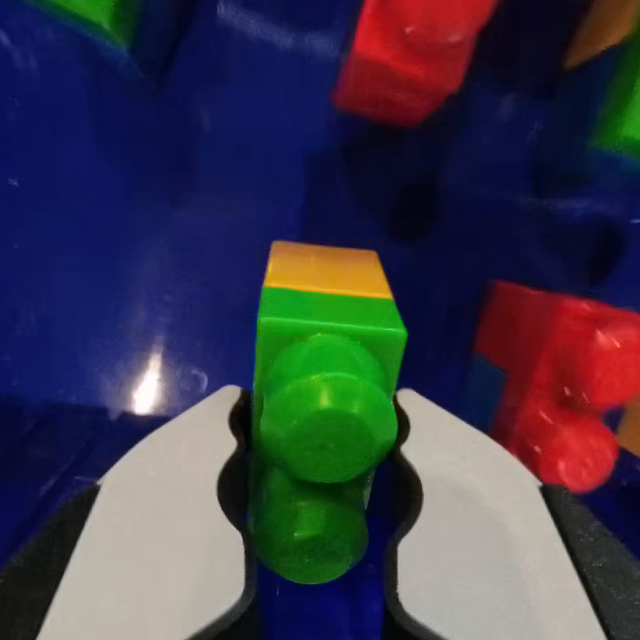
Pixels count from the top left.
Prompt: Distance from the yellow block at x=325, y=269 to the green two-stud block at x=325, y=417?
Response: approx. 6.0 cm

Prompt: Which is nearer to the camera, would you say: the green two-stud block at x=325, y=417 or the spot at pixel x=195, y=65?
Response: the green two-stud block at x=325, y=417

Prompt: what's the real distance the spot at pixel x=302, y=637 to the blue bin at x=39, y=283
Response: approx. 17.1 cm

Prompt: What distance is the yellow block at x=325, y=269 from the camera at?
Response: approx. 14.7 cm

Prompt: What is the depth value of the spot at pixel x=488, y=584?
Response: approx. 6.7 cm

